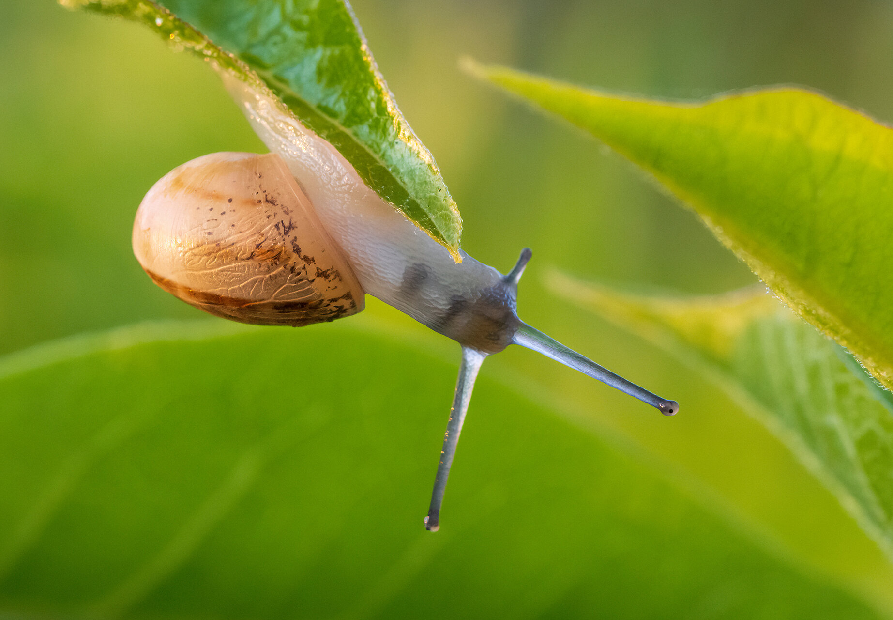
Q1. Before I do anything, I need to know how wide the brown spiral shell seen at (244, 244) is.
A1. about 0.008 m

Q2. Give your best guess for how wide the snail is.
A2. about 0.008 m

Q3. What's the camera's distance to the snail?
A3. about 0.060 m

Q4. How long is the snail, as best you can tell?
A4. about 0.029 m

